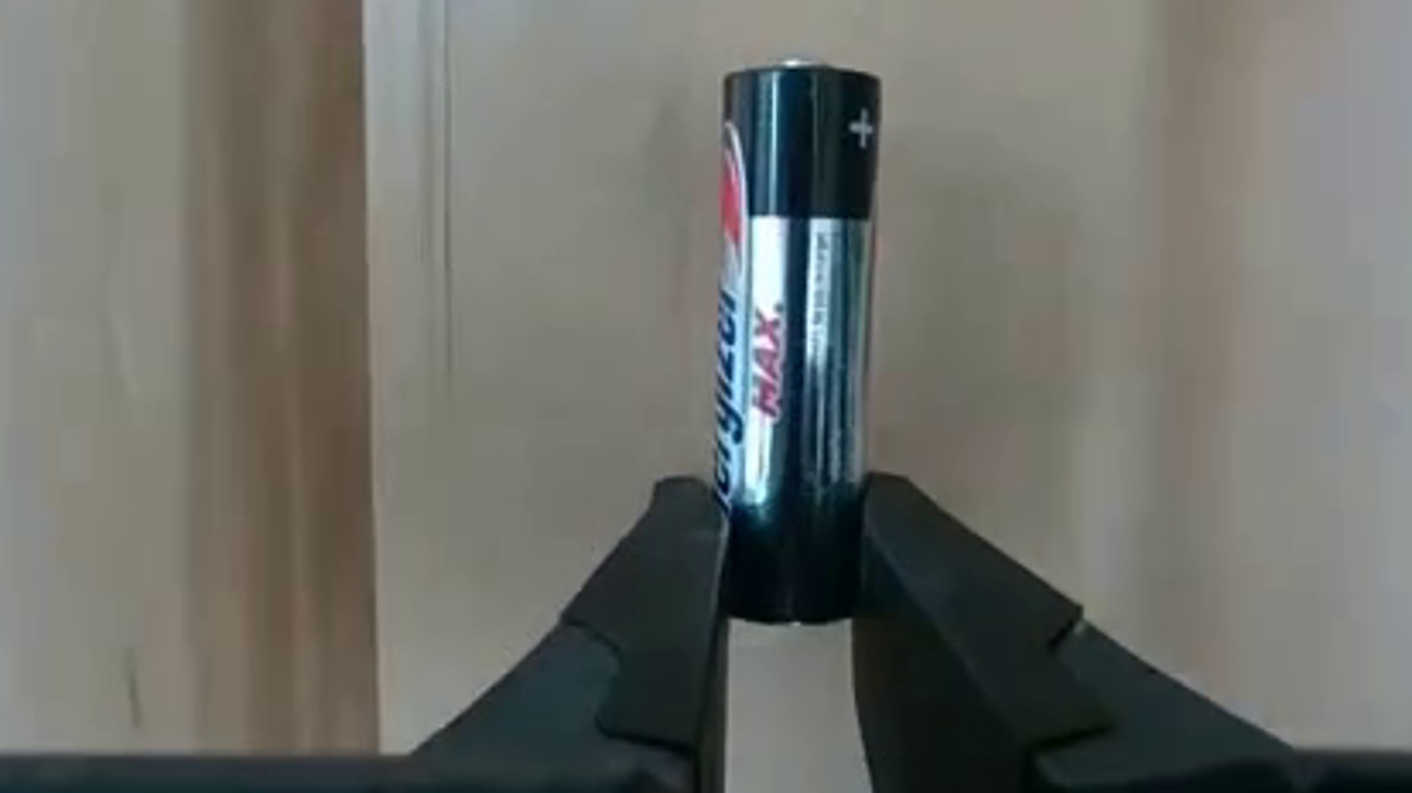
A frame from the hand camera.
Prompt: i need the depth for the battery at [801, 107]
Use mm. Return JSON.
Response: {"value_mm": 93}

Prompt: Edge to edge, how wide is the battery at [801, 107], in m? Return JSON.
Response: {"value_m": 0.013}

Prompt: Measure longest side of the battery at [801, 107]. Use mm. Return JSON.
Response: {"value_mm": 47}

